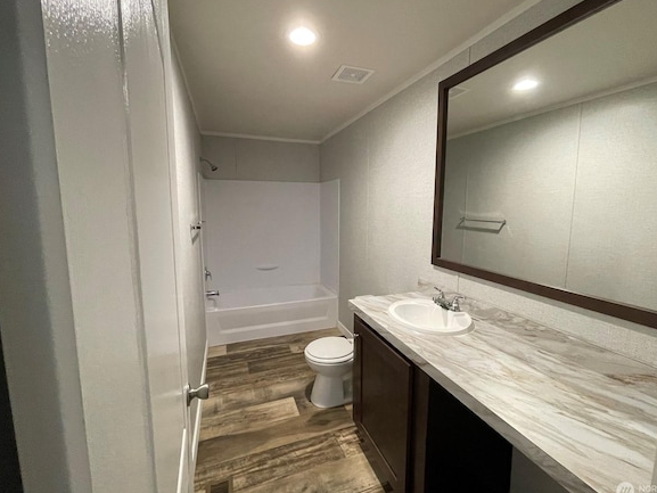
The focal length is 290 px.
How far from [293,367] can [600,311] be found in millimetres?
2303

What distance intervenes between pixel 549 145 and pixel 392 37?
0.95m

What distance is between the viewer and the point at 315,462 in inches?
68.1

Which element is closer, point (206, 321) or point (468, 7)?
point (468, 7)

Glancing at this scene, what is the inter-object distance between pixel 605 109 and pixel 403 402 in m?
1.42

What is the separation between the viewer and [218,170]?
11.5 feet

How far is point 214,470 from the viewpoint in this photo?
67.0 inches

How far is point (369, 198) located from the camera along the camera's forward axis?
2589mm

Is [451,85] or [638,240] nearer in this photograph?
[638,240]

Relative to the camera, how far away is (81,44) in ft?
0.85

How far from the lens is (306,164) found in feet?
12.6

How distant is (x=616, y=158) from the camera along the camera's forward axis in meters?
1.00

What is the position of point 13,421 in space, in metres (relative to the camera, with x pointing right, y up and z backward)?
(-0.23, -0.13, -0.22)

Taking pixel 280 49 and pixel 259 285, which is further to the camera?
pixel 259 285

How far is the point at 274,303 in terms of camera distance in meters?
3.41

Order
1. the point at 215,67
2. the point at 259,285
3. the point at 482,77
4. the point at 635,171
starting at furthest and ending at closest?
the point at 259,285 > the point at 215,67 > the point at 482,77 > the point at 635,171

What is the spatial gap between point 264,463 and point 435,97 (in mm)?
2415

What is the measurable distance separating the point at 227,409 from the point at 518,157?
2.47 metres

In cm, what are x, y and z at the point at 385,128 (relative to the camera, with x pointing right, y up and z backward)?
(47, 95, -229)

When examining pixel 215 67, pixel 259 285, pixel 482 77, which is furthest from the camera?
pixel 259 285

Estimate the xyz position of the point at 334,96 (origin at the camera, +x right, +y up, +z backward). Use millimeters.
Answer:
(55, 1204, -2296)

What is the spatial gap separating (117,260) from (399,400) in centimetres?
133

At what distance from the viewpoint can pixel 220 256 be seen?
3.71m
